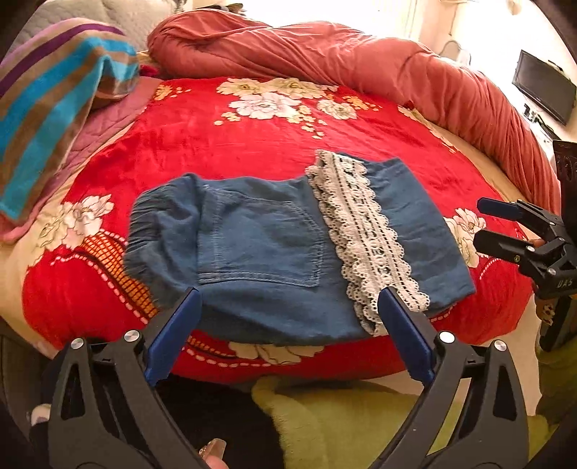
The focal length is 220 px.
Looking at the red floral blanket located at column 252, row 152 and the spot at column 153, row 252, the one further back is the red floral blanket located at column 252, row 152.
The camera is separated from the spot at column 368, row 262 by 7.4 inches.
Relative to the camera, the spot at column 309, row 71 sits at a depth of 22.5 inches.
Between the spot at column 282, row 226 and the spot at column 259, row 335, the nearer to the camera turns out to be the spot at column 259, row 335.
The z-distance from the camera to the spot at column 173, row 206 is 6.3 inches.
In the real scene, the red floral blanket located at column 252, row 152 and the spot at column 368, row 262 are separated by 9.0 inches, point to point.
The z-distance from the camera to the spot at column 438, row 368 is 2.0 inches.
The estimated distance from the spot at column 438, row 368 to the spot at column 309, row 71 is 29.8 inches.
